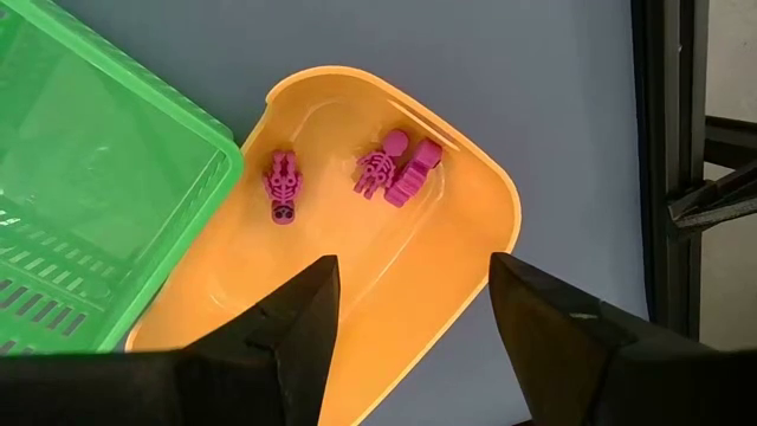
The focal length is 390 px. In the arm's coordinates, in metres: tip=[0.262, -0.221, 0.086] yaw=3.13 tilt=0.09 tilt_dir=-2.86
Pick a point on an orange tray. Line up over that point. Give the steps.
Orange tray: at (414, 250)
Where the gripper would land: (383, 196)
Gap right in the picture ~ 0.017 m
Gap up in the picture ~ -0.030 m
Picture right, in the arm's axes = (cos(yaw), sin(yaw)) = (cos(3.13), sin(3.13)) = (-1.000, 0.012)
Picture up, in the arm's axes = (-sin(yaw), cos(yaw)) = (-0.012, -1.000)
Move = gap right * picture right + gap up * picture up = 0.017 * (-1.000, 0.012) + (-0.030) * (-0.012, -1.000) = (-0.017, 0.030) m
Target = tip + move = (0.262, -0.221) + (-0.017, 0.030) = (0.245, -0.191) m
Length of the move = sqrt((-0.017)**2 + 0.030**2) = 0.034 m
Already lined up (within 0.02 m)? 0.034 >= 0.02, so no
